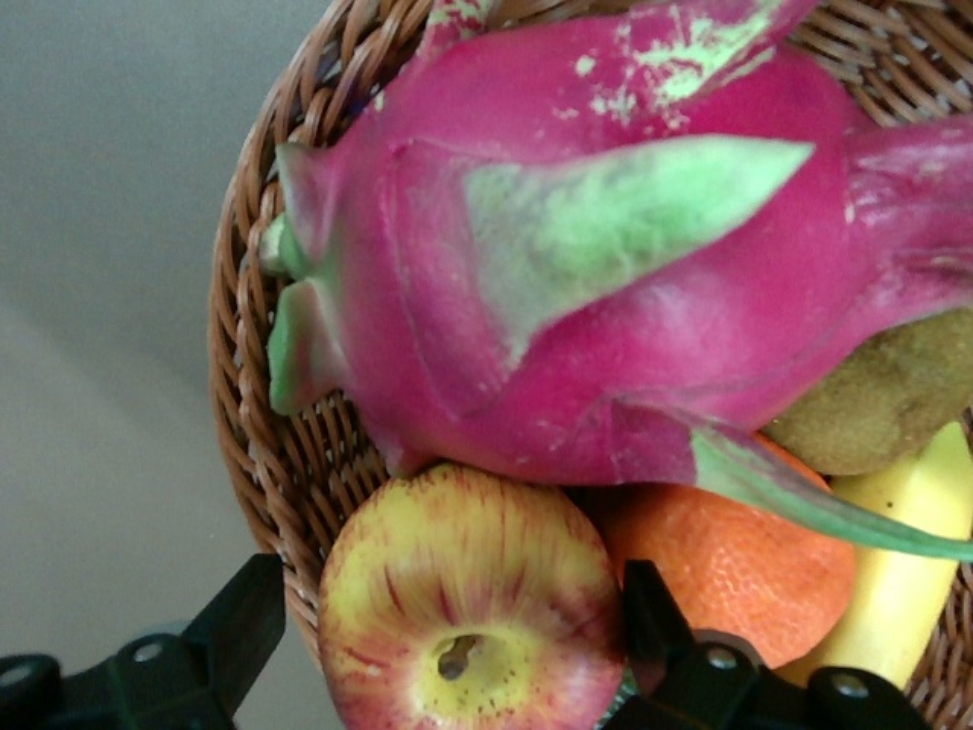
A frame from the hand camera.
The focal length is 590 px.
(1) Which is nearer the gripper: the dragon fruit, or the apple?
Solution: apple
